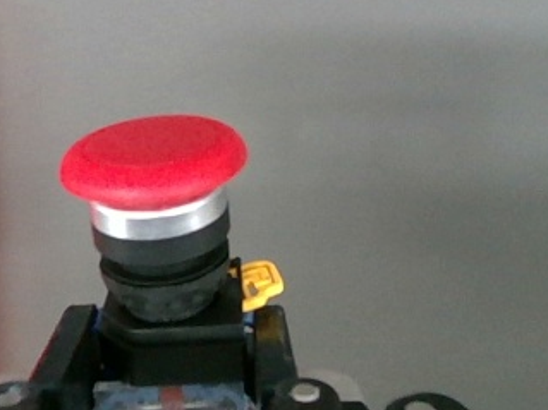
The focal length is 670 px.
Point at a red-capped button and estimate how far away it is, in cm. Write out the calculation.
Position in the image: (153, 163)
Endpoints: (60, 176), (245, 150)
Size in pixels = √((245 - 60)² + (176 - 150)²) = 187 px
Physical size ≈ 3.8 cm
Distance from the camera = focal length · physical size / size in pixels = 670 · 3.8 / 187 = 13.6 cm
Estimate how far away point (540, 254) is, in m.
0.352
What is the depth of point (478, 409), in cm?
38.4
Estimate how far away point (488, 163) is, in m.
0.337
